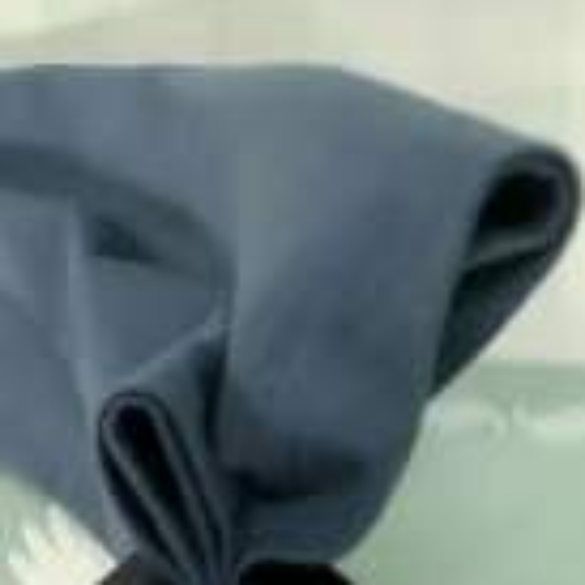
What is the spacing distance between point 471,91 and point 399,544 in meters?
0.147

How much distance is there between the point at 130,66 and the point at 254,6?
54mm

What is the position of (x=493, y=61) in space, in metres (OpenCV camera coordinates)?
(0.055, -0.063, 0.279)

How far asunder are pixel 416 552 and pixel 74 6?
228 mm

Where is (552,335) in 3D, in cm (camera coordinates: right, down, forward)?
(7.4, 1.2, 28.8)

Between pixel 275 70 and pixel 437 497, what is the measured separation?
0.145 m

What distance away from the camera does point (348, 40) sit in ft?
0.989

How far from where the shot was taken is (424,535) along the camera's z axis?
321 mm

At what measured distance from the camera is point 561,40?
26.8 centimetres

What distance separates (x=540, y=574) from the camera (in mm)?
302

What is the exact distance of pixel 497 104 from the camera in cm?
28.1

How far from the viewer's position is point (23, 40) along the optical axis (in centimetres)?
37.5

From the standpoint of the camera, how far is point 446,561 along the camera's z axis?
1.045 ft

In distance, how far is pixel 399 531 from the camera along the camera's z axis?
12.82 inches

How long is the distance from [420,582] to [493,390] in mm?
73

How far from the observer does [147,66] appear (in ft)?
1.116

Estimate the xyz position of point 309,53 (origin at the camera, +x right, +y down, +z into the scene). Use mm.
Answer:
(5, -74, 310)

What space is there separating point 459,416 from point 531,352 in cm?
3.2
